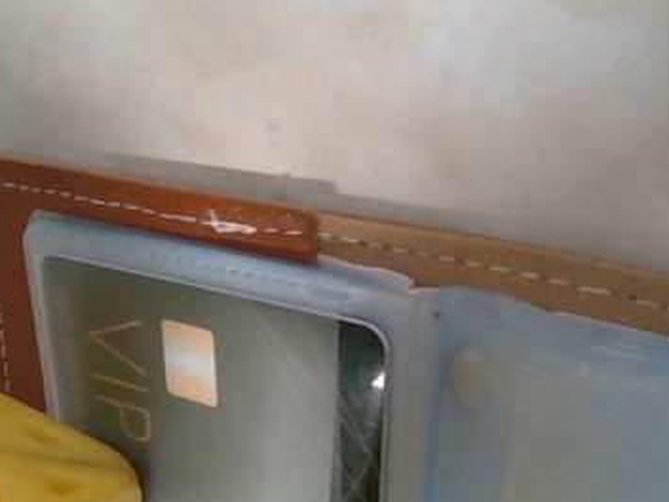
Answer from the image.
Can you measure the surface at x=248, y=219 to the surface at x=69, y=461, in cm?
4.2 cm
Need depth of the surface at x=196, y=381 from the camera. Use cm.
9.7 cm
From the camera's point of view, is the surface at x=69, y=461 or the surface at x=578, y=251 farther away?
the surface at x=69, y=461
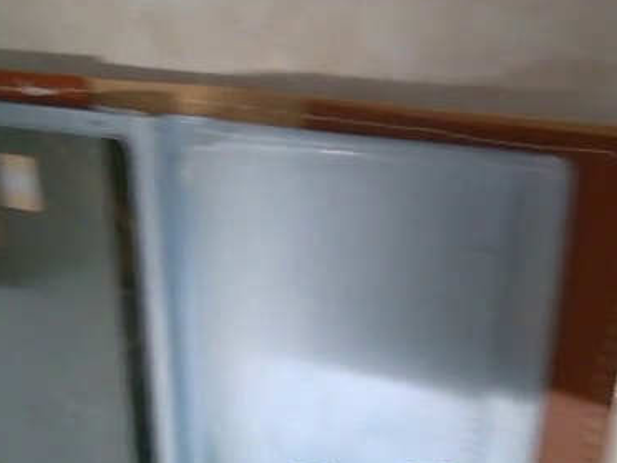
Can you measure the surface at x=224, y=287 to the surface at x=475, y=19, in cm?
6.4 cm
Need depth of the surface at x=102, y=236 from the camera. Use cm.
12.8 cm
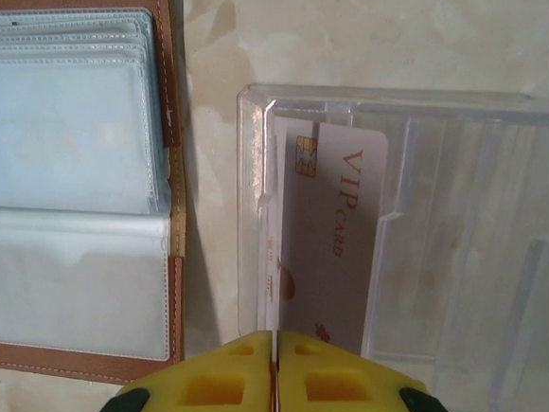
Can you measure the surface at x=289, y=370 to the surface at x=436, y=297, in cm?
9.8 cm
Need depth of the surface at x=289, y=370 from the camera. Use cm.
7.0 cm
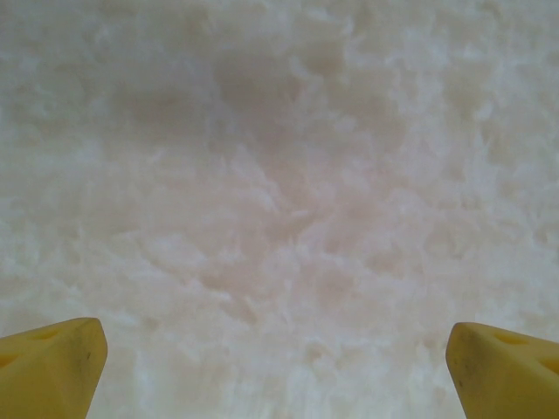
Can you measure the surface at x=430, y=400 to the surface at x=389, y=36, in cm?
30.9 cm
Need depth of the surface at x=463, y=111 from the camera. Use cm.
30.6 cm
